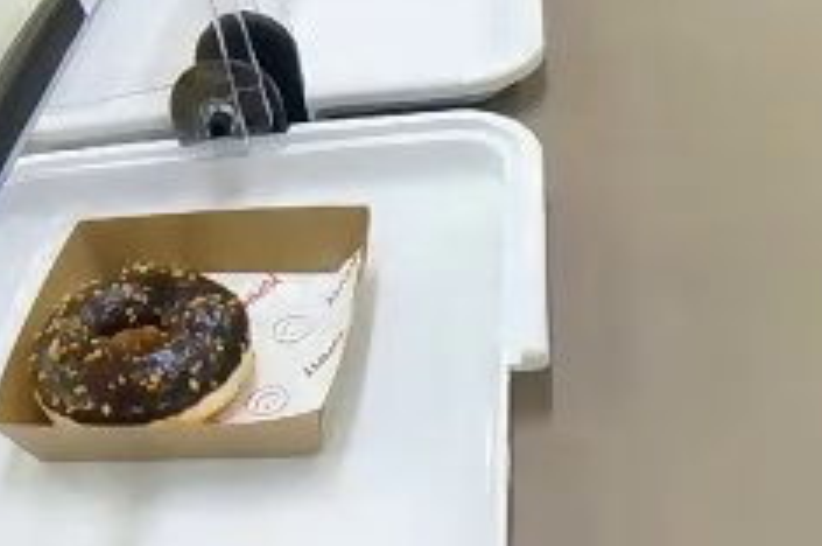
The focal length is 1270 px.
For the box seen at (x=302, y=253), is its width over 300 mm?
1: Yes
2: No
2
